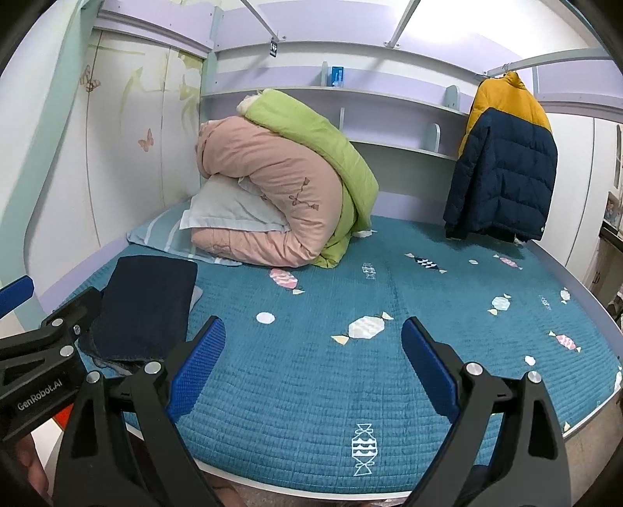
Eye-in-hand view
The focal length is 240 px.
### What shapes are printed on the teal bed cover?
The teal cover is printed with shapes that look like wrapped candies.

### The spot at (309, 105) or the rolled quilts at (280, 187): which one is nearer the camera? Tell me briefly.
That's the rolled quilts at (280, 187).

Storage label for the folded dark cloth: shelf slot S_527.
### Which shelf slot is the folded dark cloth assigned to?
It is assigned to shelf slot S_527.

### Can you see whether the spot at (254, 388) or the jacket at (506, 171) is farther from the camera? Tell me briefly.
The jacket at (506, 171) is further away.

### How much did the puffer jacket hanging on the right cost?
The photo can't tell us what the jacket cost.

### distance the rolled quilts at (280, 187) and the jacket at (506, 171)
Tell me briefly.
My estimate is 0.958 m.

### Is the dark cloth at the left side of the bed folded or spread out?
The dark cloth is folded.

